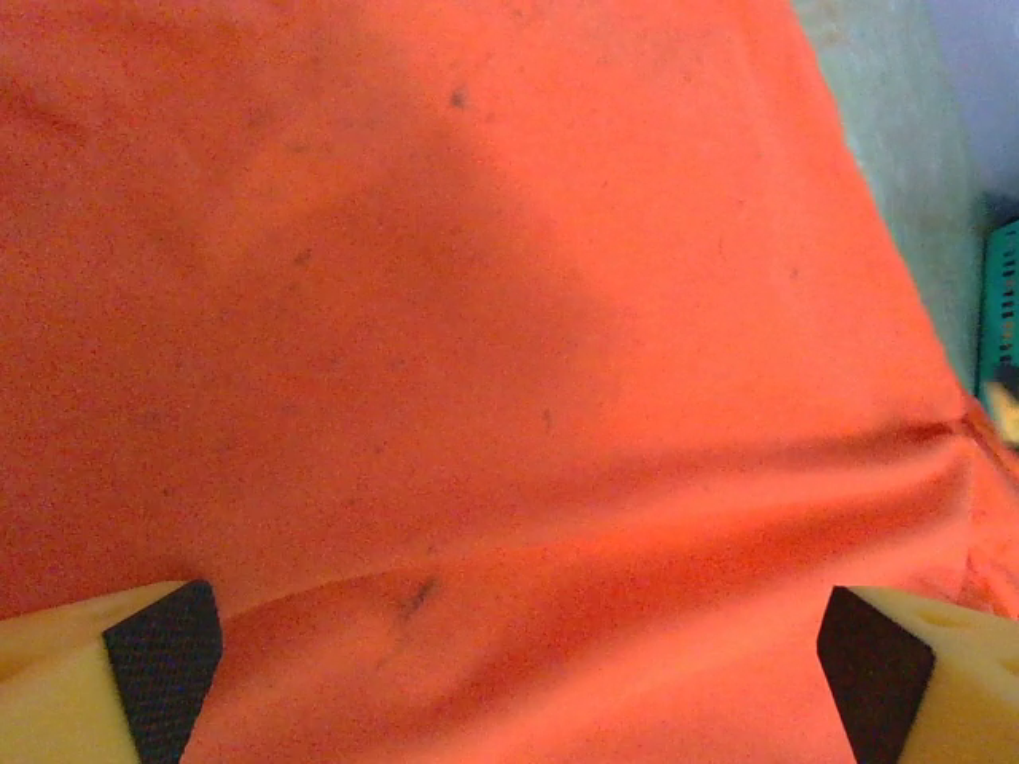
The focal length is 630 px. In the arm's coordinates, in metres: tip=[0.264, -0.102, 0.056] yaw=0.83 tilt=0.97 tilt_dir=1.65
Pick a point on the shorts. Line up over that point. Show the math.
Shorts: at (478, 319)
Spot straight below the gripper: (401, 555)
Offset right in the picture ≈ 0.016 m
Offset up in the picture ≈ 0.048 m
Picture right, in the arm's axes = (cos(yaw), sin(yaw)) = (cos(0.83), sin(0.83)) = (0.675, 0.738)
Picture up, in the arm's axes = (-sin(yaw), cos(yaw)) = (-0.738, 0.675)
Move = offset right · picture right + offset up · picture up = 0.016 · (0.675, 0.738) + 0.048 · (-0.738, 0.675) = (-0.025, 0.044) m
New position = tip + move = (0.264, -0.102) + (-0.025, 0.044) = (0.239, -0.058) m
Length of the move = √((-0.025)² + 0.044²) = 0.051 m
Lined up already (within 0.02 m)? 0.051 ≥ 0.02, so no
